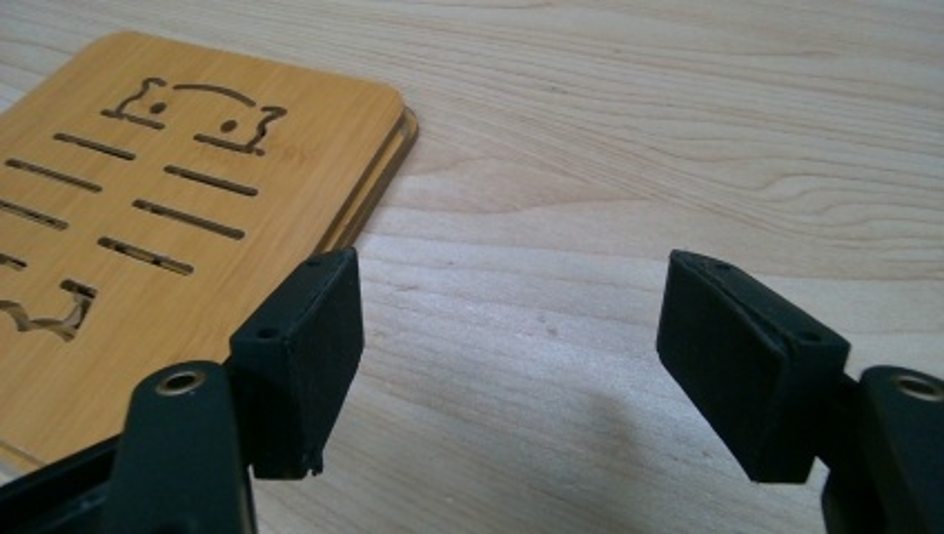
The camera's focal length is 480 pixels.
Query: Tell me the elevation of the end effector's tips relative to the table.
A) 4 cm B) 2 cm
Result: B)
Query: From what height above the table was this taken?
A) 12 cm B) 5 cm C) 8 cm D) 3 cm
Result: A)
